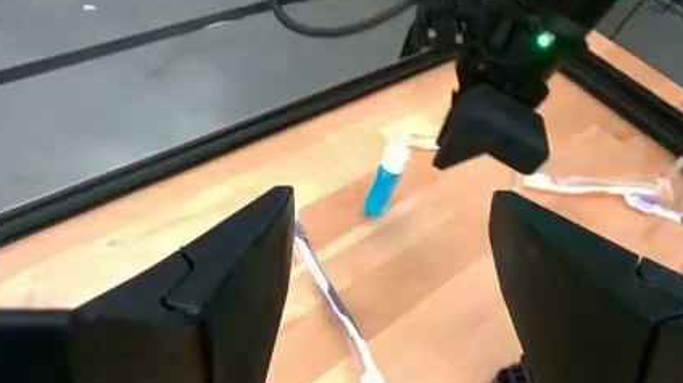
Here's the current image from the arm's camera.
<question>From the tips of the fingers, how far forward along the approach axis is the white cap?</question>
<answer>about 36.3 centimeters</answer>
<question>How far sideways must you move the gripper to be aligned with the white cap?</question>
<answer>4.0 centimeters to the right</answer>
